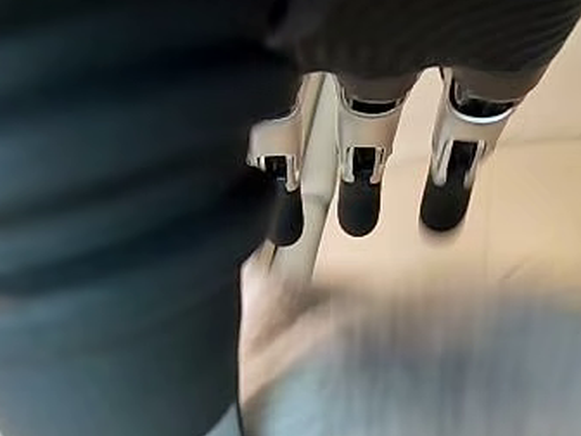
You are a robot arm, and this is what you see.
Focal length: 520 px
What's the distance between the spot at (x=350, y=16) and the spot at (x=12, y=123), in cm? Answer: They're about 4.2cm apart.
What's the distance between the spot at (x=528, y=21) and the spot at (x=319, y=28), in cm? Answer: They're about 3.3cm apart.
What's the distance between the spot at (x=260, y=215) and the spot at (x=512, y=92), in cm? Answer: They're about 7.9cm apart.
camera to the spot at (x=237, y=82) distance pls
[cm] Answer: Maybe 5.8cm.
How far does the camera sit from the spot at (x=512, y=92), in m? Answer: That's 0.117m.
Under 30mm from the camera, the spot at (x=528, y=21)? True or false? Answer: False
